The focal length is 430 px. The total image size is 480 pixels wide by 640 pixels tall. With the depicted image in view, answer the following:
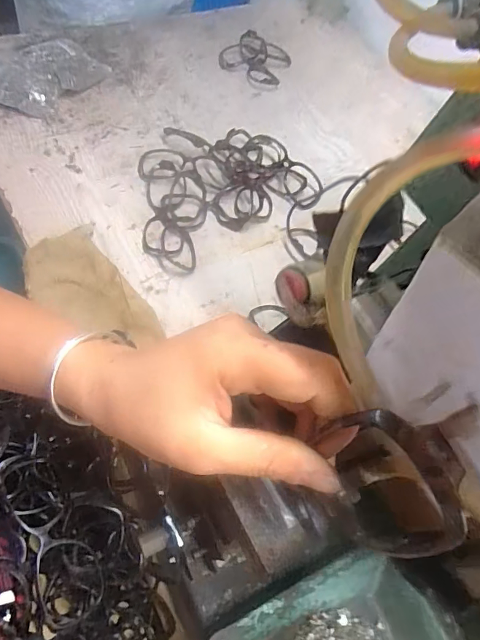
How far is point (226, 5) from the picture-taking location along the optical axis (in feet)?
2.742

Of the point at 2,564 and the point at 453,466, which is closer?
the point at 453,466

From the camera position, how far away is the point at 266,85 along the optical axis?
756 millimetres

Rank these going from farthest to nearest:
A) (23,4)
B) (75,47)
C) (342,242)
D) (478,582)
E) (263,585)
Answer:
1. (23,4)
2. (75,47)
3. (263,585)
4. (478,582)
5. (342,242)

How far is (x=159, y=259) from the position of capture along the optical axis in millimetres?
541

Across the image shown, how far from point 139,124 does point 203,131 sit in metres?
0.098

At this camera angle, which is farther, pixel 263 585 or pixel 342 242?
pixel 263 585

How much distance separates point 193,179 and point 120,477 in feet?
1.285

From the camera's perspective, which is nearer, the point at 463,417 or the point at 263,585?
the point at 463,417

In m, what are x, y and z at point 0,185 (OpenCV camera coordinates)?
(-0.319, -0.177, 0.532)

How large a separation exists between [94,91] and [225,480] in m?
0.627

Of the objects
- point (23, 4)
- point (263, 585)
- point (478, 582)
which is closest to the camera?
point (478, 582)

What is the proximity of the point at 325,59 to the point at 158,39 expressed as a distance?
1.097ft

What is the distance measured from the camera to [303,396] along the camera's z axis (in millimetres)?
170

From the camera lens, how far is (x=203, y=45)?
2.498 feet

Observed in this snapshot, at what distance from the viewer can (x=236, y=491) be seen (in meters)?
0.261

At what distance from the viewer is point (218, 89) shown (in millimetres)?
716

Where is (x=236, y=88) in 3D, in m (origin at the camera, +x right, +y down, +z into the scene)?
(-0.013, -0.382, 0.730)

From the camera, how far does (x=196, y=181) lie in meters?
0.581

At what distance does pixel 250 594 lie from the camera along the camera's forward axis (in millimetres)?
362

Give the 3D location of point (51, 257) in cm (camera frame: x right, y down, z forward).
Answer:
(-22.5, -7.4, 48.3)

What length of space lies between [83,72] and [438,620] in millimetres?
766

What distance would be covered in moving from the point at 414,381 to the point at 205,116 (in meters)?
0.623
